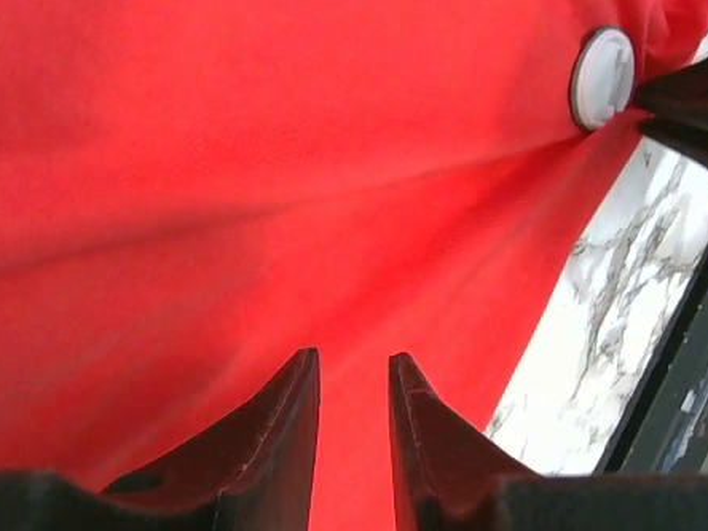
Measured from the camera, the spot at pixel (617, 300) is 32.1 centimeters away.
The spot at pixel (431, 370) is more remote from the camera than the spot at pixel (211, 475) by 15.1 centimeters.
The spot at pixel (479, 394) has a depth from the camera of 24.6 centimeters.
From where the picture was taken, the spot at pixel (643, 413) is about 37.9 centimeters away.
